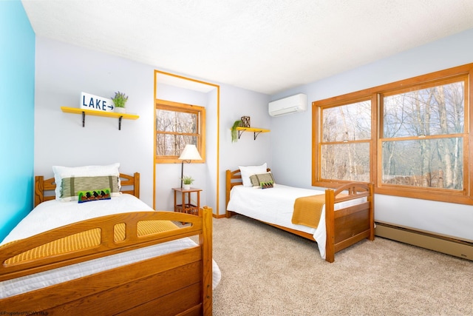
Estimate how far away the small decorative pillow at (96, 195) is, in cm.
239.3
